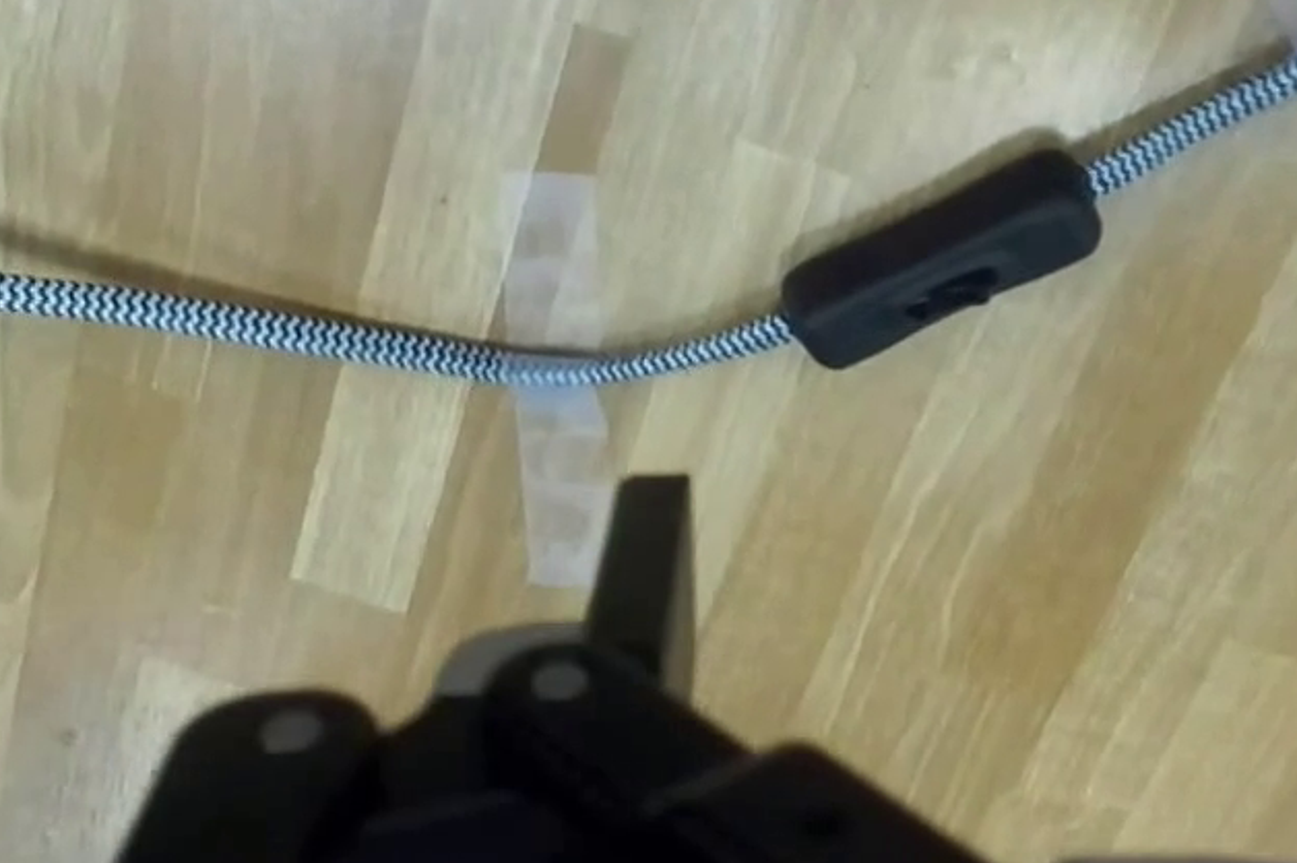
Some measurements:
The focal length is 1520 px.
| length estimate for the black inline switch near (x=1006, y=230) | 58 mm. |
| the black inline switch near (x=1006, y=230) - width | 20 mm. |
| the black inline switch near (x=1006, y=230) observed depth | 261 mm. |
